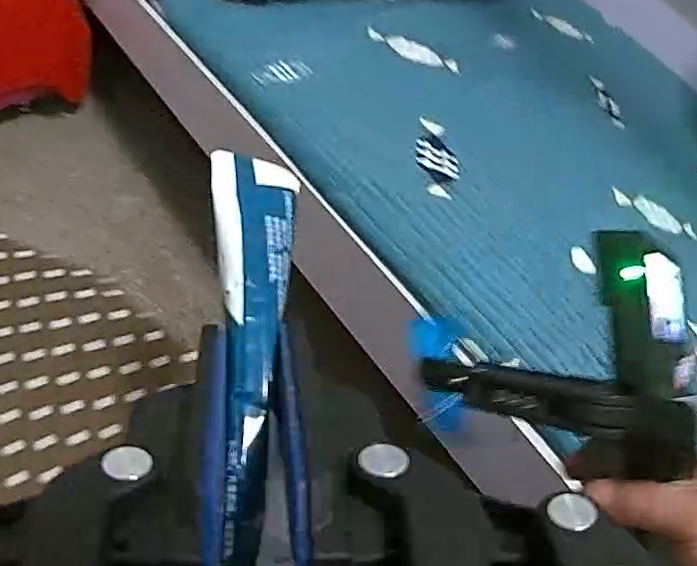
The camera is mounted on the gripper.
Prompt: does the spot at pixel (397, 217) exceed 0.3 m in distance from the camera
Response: yes

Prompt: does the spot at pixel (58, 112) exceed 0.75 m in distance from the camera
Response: yes

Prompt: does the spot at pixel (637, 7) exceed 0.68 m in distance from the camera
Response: yes

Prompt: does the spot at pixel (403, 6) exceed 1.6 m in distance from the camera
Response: no

